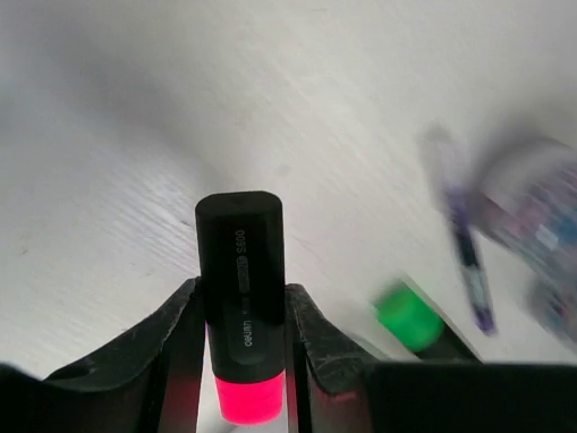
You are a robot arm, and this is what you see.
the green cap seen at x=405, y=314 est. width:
3 centimeters.
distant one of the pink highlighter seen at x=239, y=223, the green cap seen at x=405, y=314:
The green cap.
